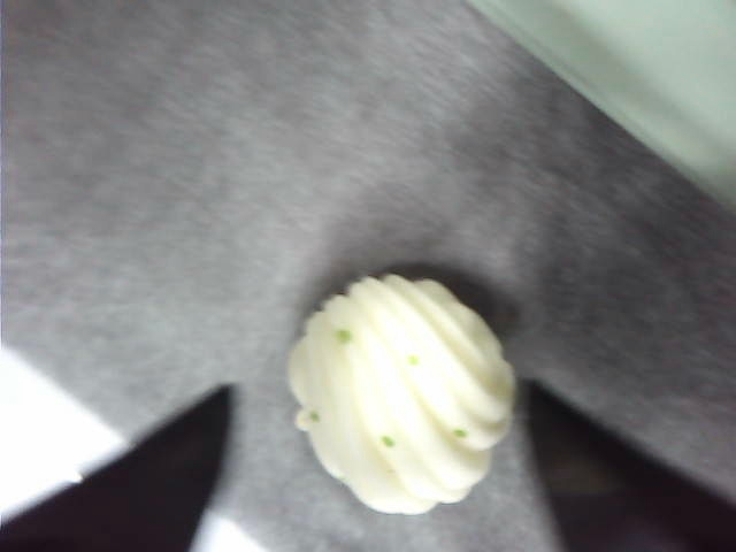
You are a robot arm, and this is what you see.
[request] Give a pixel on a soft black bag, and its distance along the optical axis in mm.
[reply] no soft black bag in this image
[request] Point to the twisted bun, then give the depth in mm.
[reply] (400, 391), 113 millimeters
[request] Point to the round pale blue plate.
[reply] can't see any round pale blue plate
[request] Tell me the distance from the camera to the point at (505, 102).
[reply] 134 millimeters
